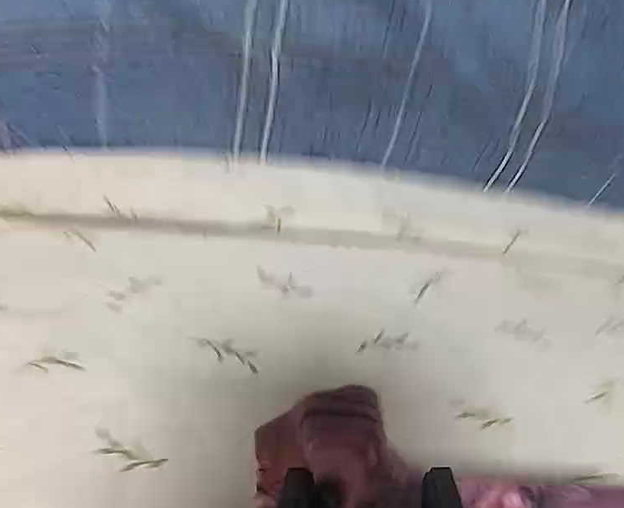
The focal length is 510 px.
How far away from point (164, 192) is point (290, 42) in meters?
0.098

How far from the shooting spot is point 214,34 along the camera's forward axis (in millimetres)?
242

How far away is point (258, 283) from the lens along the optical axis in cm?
23.2

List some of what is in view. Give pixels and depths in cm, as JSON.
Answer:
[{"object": "cream leaf-print sheet", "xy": [62, 348], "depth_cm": 19.1}]

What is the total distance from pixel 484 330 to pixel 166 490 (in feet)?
0.531

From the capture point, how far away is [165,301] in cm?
21.6

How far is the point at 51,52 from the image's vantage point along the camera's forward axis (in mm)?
227

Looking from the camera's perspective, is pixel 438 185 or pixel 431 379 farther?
pixel 438 185

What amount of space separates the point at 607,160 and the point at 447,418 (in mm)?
212

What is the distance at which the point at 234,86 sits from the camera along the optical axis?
257 mm

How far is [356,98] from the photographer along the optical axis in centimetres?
27.1

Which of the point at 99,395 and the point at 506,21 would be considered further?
the point at 506,21

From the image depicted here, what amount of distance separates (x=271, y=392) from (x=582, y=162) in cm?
24.3

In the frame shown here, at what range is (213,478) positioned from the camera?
16.3cm

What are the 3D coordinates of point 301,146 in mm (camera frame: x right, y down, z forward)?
(-7, -60, 281)

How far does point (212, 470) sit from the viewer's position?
0.165m

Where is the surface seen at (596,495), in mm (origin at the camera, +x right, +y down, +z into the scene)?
(106, 87, 155)
